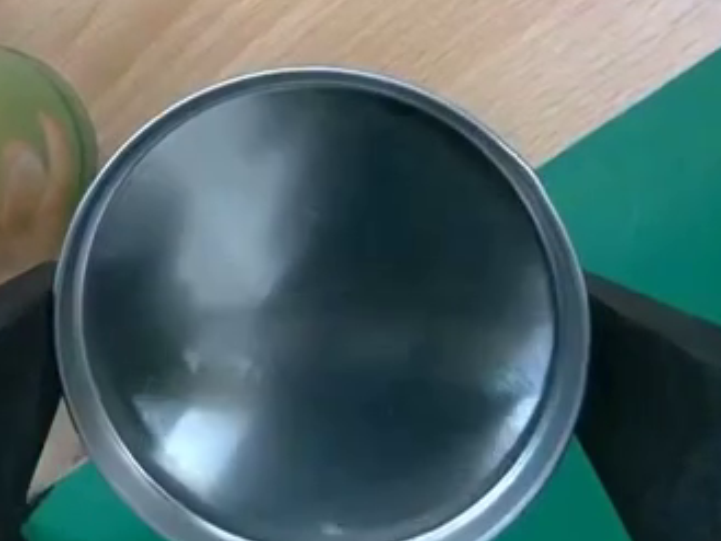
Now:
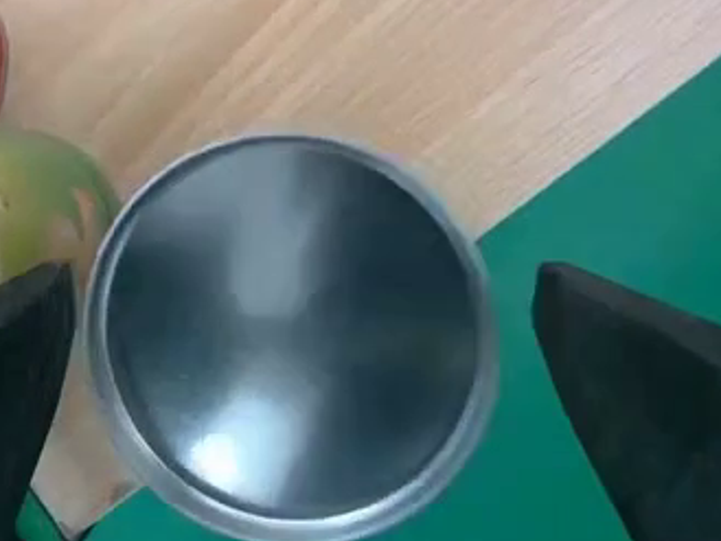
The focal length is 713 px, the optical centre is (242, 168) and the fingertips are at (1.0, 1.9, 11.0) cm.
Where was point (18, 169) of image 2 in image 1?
out of view
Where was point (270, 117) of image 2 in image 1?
[272, 40]
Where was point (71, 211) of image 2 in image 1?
[35, 140]
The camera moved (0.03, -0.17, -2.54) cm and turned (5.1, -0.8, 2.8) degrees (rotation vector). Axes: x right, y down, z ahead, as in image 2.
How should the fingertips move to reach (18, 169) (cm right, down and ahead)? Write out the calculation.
Same point in image 1: out of view, so can't triangulate
Depth by eye ≈ 16.4 cm
Right of the camera = (x - centre x) * depth / focal length = (18 - 242) * 16.4 / 713 = -5.2 cm
Down from the camera = (y - centre y) * depth / focal length = (169 - 168) * 16.4 / 713 = 0.0 cm
From the fingertips = (right, down, depth) - fingertips = (-5.2, 0.0, 16.4) - (1.0, 1.9, 11.0) = (-6.2, -1.9, 5.4) cm
Would closing now pinch that exact spot? no
